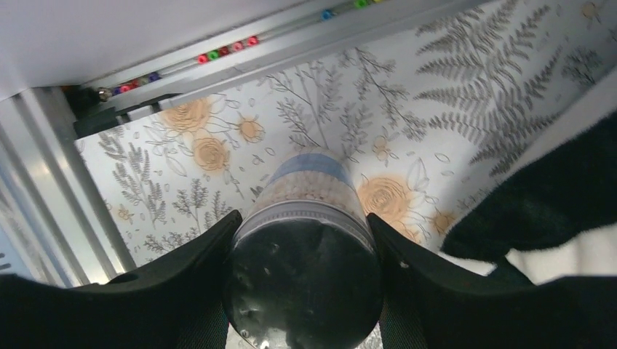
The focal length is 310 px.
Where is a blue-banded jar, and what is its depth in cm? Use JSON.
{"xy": [309, 178], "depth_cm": 13.6}
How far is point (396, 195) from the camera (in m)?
0.247
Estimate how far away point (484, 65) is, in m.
0.217
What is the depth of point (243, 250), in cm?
9.7
